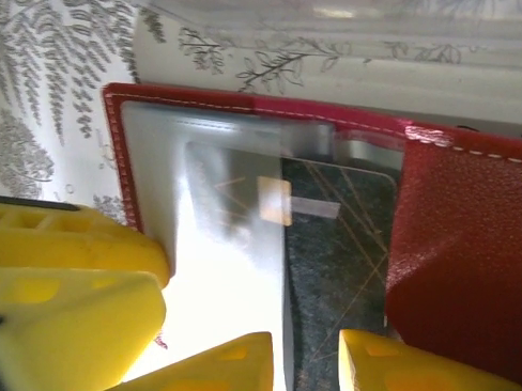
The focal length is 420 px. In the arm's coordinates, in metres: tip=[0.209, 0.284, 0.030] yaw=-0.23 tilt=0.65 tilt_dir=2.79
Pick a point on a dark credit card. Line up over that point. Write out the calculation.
Dark credit card: at (336, 267)
Spot straight below the gripper: (327, 330)
Offset right in the picture ≈ 0.002 m
Offset up in the picture ≈ 0.018 m
Picture right, in the arm's axes = (cos(yaw), sin(yaw)) = (cos(-0.23), sin(-0.23)) = (0.974, -0.228)
Picture up, in the arm's axes = (-sin(yaw), cos(yaw)) = (0.228, 0.974)
Move = offset right × picture right + offset up × picture up = 0.002 × (0.974, -0.228) + 0.018 × (0.228, 0.974) = (0.006, 0.017) m
Goal = tip + move = (0.209, 0.284) + (0.006, 0.017) = (0.215, 0.301) m
Distance to move = √(0.006² + 0.017²) = 0.018 m
Lined up to begin with (within 0.02 m)? 0.018 < 0.02, so yes
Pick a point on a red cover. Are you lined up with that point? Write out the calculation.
Red cover: at (511, 279)
Spot straight below the gripper: (327, 330)
Offset right in the picture ≈ 0.037 m
Offset up in the picture ≈ 0.027 m
Picture right, in the arm's axes = (cos(yaw), sin(yaw)) = (cos(-0.23), sin(-0.23)) = (0.974, -0.228)
Picture up, in the arm's axes = (-sin(yaw), cos(yaw)) = (0.228, 0.974)
Move = offset right × picture right + offset up × picture up = 0.037 × (0.974, -0.228) + 0.027 × (0.228, 0.974) = (0.042, 0.018) m
Goal = tip + move = (0.209, 0.284) + (0.042, 0.018) = (0.251, 0.302) m
Distance to move = √(0.042² + 0.018²) = 0.046 m
Lined up (within 0.02 m)? 0.046 ≥ 0.02, so no
